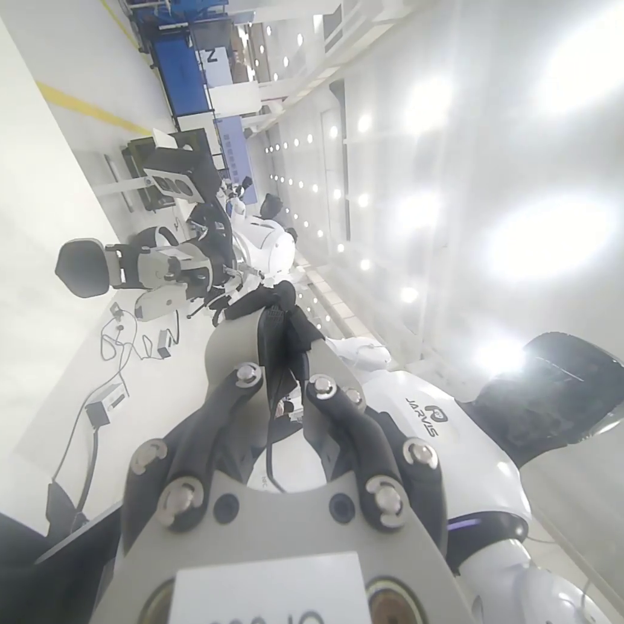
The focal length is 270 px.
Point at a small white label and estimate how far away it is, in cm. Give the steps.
Position in the image: (312, 596)
Edges: (174, 594), (365, 594)
Apparent span = 365 - 174 = 191 px
Physical span ≈ 3.3 cm
Distance from the camera = focal length × physical span / apparent span = 270 × 3.3 / 191 = 4.7 cm
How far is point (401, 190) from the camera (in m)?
4.724
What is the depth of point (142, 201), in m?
2.947
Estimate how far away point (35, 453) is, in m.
1.079
